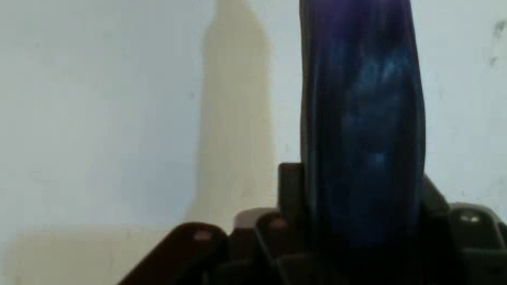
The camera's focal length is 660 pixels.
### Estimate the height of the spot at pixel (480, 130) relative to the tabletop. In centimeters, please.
0.0 centimetres

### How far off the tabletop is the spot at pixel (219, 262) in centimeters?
19.0 centimetres

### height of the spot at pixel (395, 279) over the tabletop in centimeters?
17.8 centimetres

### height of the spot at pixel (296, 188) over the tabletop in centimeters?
16.5 centimetres

